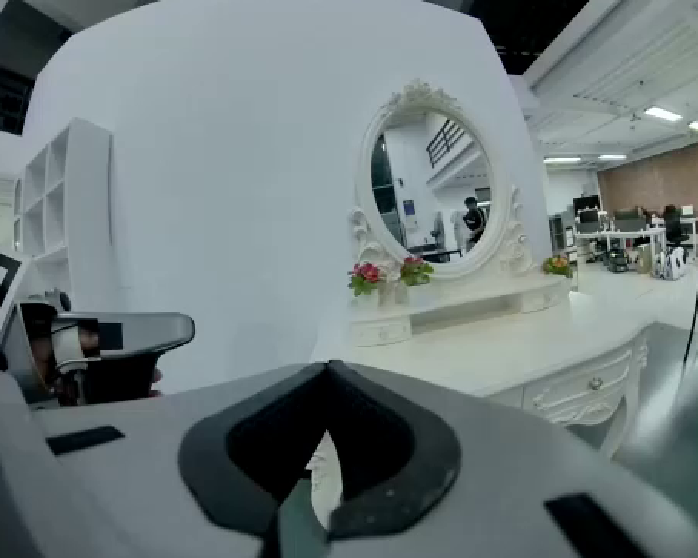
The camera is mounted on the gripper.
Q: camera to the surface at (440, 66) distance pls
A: Roughly 655mm
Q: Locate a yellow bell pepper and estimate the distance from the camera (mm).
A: I don't see any yellow bell pepper in this image.
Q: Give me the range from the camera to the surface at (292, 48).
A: Roughly 651mm
